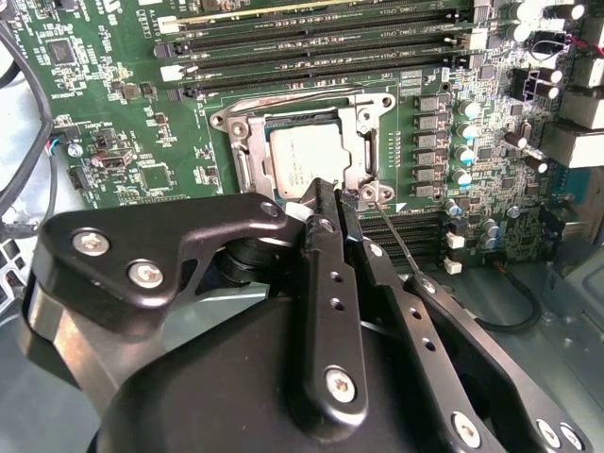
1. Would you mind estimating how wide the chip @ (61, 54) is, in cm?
Approx. 1.3 centimetres.
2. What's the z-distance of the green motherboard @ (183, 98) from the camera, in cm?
Approx. 20.3 centimetres.
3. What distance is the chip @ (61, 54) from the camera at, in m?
Approx. 0.192 metres.
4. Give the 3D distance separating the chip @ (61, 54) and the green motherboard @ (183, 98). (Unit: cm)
Approx. 6.4 centimetres.
